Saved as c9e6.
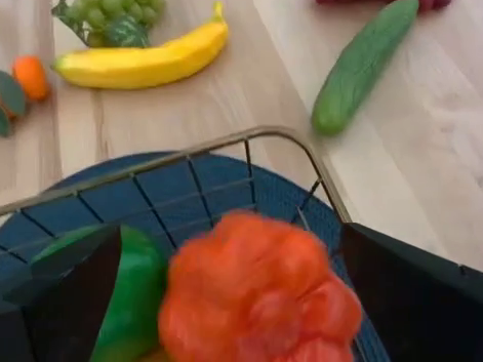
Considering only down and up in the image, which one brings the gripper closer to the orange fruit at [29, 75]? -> up
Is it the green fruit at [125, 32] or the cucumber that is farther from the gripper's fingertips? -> green fruit
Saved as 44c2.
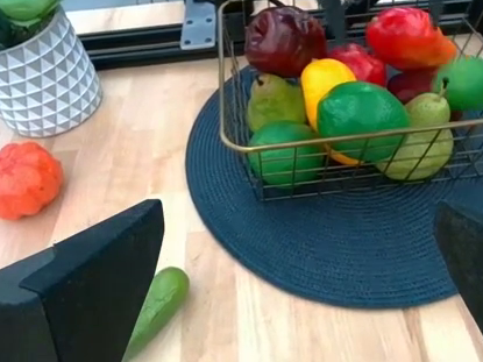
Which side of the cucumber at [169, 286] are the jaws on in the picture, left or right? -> right
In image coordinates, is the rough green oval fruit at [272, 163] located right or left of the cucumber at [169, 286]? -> right
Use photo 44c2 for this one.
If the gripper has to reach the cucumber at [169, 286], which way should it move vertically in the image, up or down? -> down
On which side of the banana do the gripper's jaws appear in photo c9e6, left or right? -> right
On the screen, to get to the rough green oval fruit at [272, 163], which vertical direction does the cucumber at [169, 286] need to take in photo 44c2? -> up
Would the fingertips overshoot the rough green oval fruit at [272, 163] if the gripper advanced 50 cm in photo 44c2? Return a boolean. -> True
